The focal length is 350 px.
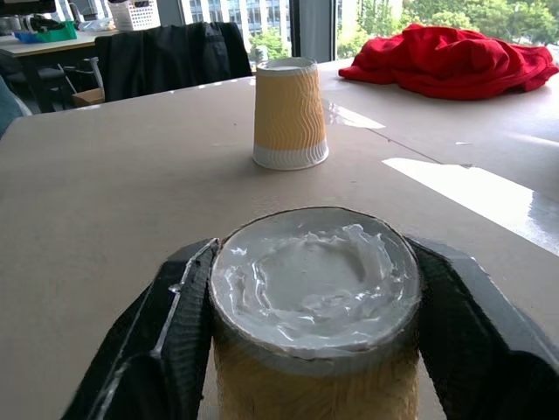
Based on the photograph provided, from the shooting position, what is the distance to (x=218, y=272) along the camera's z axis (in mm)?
89

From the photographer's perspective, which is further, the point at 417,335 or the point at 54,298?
the point at 54,298

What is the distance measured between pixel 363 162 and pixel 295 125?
2.79 inches

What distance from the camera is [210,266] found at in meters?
0.09

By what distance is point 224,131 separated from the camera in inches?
16.45

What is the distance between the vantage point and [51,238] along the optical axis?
250mm

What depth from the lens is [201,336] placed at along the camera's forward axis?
0.261 feet

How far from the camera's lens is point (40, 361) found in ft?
0.52

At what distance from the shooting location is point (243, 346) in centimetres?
7.4

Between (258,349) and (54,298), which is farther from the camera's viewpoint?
(54,298)

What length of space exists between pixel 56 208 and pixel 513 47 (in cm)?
57.8

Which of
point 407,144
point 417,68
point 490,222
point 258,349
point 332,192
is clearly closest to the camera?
point 258,349

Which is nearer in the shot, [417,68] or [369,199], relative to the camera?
[369,199]

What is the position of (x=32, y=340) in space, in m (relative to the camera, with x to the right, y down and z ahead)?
(-0.120, 0.065, 0.171)

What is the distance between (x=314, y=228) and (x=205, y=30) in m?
0.90

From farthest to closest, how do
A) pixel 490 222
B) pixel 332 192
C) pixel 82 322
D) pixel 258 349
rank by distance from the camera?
pixel 332 192
pixel 490 222
pixel 82 322
pixel 258 349

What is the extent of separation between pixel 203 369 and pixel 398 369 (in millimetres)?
44

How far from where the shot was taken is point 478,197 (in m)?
0.25

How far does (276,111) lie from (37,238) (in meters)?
0.21

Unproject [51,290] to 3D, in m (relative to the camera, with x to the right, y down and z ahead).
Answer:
(-0.131, 0.048, 0.202)

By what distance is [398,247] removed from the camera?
90mm

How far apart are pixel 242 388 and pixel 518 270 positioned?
0.17 metres

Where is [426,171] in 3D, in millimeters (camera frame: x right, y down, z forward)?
(128, -32, 291)
